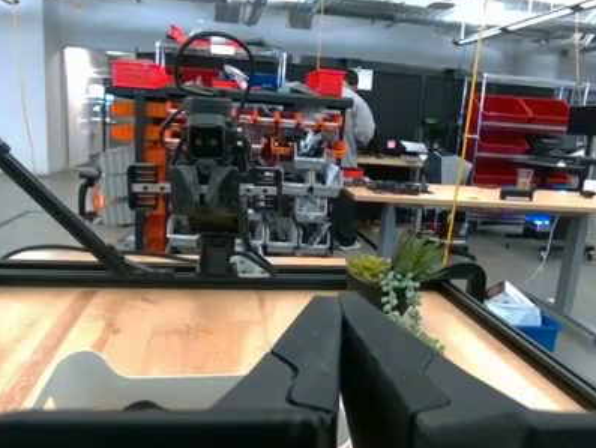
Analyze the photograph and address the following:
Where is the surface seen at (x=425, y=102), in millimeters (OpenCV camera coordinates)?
(1192, -1131, 4579)

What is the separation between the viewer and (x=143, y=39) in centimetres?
489.9

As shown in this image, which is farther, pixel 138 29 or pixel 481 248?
pixel 138 29

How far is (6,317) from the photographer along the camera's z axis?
57.8 centimetres

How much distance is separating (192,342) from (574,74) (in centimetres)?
576.2

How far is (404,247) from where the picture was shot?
65.3 centimetres

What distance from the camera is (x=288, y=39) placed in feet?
16.084

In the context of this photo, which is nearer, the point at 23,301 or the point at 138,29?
the point at 23,301

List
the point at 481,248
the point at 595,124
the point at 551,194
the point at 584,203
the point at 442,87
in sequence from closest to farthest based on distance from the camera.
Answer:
the point at 584,203 < the point at 551,194 < the point at 595,124 < the point at 481,248 < the point at 442,87

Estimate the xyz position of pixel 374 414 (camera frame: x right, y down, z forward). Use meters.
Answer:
(0.012, 0.029, 0.073)

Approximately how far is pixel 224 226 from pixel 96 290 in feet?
0.668

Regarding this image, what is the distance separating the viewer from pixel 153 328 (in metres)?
0.581

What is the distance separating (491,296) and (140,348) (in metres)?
2.177

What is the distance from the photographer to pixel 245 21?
484.5 centimetres

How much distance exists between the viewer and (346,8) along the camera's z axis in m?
4.790

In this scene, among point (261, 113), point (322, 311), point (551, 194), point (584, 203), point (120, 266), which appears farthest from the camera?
point (551, 194)

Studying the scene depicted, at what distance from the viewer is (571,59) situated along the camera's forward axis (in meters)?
5.163

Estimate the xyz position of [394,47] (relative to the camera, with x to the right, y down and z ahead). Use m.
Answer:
(0.973, -1.791, 4.960)

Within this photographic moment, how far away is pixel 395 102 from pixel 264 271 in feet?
13.437

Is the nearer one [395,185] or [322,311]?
[322,311]

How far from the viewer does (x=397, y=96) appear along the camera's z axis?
14.948 ft

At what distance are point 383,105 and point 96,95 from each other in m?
2.912

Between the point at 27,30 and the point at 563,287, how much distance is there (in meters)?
5.039
